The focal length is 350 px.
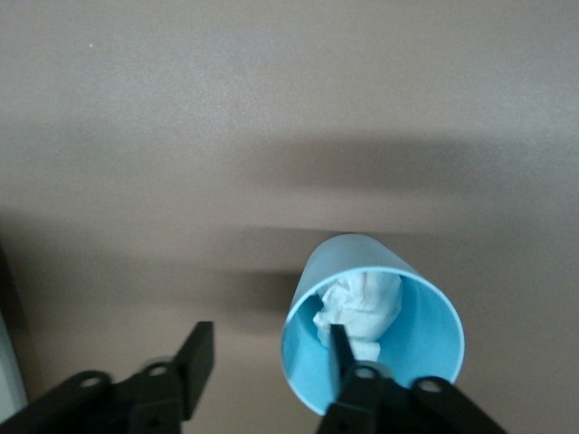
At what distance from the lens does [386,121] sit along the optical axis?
0.658ft

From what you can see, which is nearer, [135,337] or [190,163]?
[190,163]

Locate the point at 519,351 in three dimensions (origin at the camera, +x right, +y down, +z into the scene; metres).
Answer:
(0.153, 0.088, 0.233)

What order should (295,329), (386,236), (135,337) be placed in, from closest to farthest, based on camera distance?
(295,329) < (386,236) < (135,337)

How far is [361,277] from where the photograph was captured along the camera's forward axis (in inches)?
7.21

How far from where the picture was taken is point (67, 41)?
0.646ft

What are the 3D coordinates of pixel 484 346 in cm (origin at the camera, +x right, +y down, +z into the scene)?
(12.9, 8.5, 23.3)

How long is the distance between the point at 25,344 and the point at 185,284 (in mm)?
131

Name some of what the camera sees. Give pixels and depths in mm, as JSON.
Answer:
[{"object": "tissue", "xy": [356, 303], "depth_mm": 182}]

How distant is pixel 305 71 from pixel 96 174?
14.1cm

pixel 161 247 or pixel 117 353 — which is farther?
pixel 117 353

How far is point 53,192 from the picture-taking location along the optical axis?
0.220 metres

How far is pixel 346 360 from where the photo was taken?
0.419 feet

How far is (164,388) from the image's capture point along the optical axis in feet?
0.355

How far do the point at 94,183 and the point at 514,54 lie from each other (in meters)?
0.255

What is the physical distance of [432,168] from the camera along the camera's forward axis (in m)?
0.206

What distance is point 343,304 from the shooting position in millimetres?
180

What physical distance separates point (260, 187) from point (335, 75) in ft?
0.253
